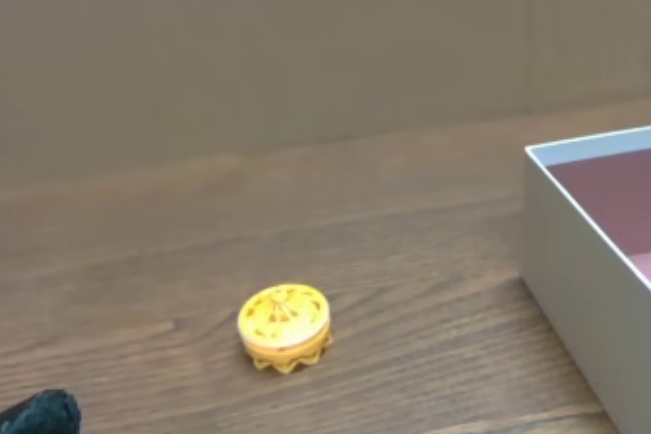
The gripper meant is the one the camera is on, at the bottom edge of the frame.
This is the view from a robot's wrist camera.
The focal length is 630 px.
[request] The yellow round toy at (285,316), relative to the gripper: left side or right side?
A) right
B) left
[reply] B
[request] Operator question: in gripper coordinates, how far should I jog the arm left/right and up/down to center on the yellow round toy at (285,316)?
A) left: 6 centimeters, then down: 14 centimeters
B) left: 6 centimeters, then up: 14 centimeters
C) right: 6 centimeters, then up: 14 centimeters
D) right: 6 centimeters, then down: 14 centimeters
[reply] A
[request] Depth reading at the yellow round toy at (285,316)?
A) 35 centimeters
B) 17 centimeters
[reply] A
